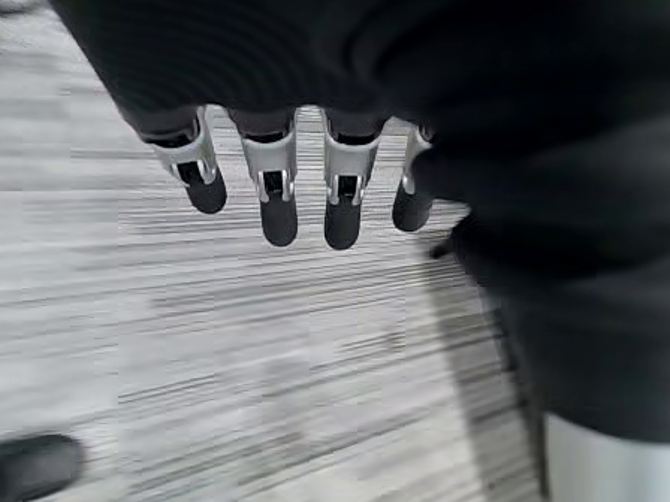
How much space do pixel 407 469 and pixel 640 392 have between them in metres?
0.77

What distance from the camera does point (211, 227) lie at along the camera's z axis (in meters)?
0.67

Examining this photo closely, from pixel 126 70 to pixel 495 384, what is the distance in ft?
3.21

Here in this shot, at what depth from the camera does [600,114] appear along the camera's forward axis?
0.05 meters

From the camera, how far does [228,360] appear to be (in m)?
0.64

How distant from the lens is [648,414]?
0.235 feet

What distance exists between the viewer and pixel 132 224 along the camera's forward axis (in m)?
0.62

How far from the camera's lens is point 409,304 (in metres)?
0.84

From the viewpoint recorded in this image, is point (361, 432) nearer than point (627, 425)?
No

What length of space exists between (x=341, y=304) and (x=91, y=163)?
1.345ft

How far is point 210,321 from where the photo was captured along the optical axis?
2.087 feet

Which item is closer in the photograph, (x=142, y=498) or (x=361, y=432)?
(x=142, y=498)

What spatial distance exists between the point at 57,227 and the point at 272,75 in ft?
1.99

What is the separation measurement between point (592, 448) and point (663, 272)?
1.42 inches

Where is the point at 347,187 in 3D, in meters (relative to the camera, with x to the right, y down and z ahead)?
(0.004, -0.023, 0.172)

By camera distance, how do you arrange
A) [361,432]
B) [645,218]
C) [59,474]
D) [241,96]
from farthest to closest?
[361,432], [59,474], [241,96], [645,218]

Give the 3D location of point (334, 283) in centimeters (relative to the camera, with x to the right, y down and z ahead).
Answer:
(-0.2, 5.3, 75.3)

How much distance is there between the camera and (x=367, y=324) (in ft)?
2.54

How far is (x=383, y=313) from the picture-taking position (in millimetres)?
797

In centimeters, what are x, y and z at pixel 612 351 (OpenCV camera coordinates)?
(4.0, 1.5, 6.8)

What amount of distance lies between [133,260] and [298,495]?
0.40m

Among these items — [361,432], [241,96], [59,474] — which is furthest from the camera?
[361,432]

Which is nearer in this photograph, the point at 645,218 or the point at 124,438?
the point at 645,218
